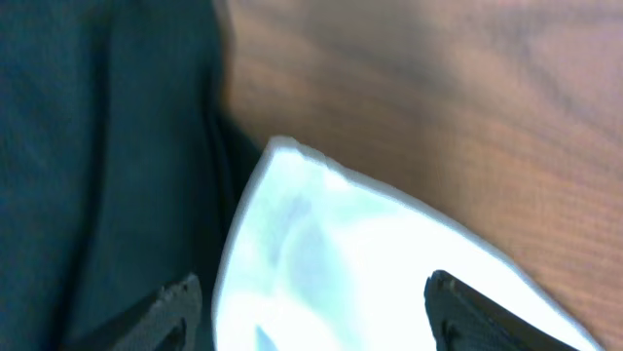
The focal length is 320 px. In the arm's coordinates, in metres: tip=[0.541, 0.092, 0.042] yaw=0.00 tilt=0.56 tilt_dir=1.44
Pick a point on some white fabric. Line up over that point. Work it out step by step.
White fabric: pixel (338, 245)
Going straight down, the gripper lands at: (303, 264)
Gap right in the picture ~ 0.015 m
Gap up in the picture ~ 0.008 m
Picture right, in the arm's axes = (cos(yaw), sin(yaw)) = (cos(0.00), sin(0.00)) = (1.000, 0.000)
Picture up, in the arm's axes = (-sin(yaw), cos(yaw)) = (0.000, 1.000)
Move = gap right * picture right + gap up * picture up = 0.015 * (1.000, 0.000) + 0.008 * (0.000, 1.000) = (0.015, 0.008) m
Target = tip + move = (0.541, 0.092) + (0.015, 0.008) = (0.556, 0.100) m
Length of the move = sqrt(0.015**2 + 0.008**2) = 0.017 m
Already lined up (within 0.02 m)? 0.017 < 0.02, so yes
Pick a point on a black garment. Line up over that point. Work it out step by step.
Black garment: pixel (128, 160)
Going straight down, the gripper lands at: (303, 264)
Gap right in the picture ~ -0.075 m
Gap up in the picture ~ 0.044 m
Picture right, in the arm's axes = (cos(yaw), sin(yaw)) = (cos(0.00), sin(0.00)) = (1.000, 0.000)
Picture up, in the arm's axes = (-sin(yaw), cos(yaw)) = (0.000, 1.000)
Move = gap right * picture right + gap up * picture up = -0.075 * (1.000, 0.000) + 0.044 * (0.000, 1.000) = (-0.075, 0.044) m
Target = tip + move = (0.541, 0.092) + (-0.075, 0.044) = (0.466, 0.136) m
Length of the move = sqrt((-0.075)**2 + 0.044**2) = 0.087 m
Already lined up (within 0.02 m)? 0.087 >= 0.02, so no
